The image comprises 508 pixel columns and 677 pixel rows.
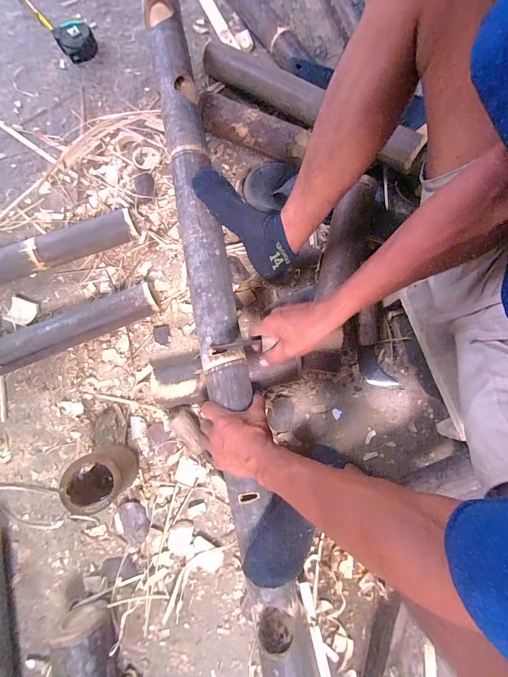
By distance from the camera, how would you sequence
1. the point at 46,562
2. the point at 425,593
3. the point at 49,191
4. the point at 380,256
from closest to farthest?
the point at 425,593
the point at 380,256
the point at 46,562
the point at 49,191

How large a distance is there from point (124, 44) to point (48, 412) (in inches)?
34.69

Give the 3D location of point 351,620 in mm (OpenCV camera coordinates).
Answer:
(173, 501, 517)

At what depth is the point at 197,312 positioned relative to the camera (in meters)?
0.509

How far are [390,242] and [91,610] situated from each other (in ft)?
2.387

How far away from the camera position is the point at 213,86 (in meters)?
0.696

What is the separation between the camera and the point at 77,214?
2.099 ft

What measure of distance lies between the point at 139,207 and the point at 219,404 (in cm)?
46.6

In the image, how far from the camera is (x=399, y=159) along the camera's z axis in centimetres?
53.7

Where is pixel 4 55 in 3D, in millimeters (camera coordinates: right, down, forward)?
(-596, -676, 696)

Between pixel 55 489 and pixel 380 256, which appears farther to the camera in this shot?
pixel 55 489

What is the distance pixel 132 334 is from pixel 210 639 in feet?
1.856

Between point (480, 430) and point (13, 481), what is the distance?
2.472ft

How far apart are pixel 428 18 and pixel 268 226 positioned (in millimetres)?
301

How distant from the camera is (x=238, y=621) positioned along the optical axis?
1.678 ft

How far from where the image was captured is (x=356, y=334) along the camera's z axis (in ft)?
1.972

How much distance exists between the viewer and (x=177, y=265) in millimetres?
628

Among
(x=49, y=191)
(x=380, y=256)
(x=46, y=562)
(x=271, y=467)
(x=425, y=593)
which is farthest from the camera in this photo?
(x=49, y=191)

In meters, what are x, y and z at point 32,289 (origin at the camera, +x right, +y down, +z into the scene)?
(-0.466, -0.102, 0.613)

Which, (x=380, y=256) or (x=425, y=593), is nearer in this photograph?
(x=425, y=593)

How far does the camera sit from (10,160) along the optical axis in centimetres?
65.4

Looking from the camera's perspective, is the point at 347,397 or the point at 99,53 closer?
the point at 347,397

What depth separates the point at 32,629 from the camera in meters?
0.496
